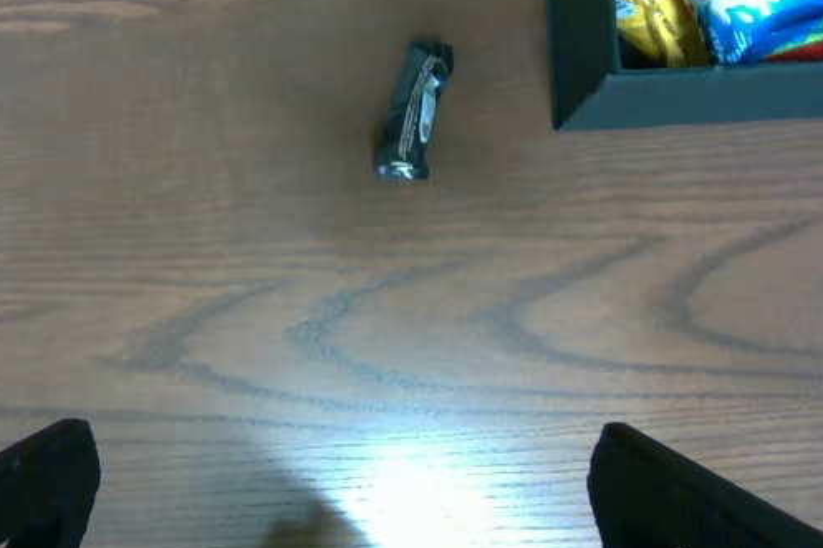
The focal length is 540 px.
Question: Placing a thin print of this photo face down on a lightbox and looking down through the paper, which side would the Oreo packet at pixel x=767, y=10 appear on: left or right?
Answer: left

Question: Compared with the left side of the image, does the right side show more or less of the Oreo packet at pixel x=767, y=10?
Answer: more

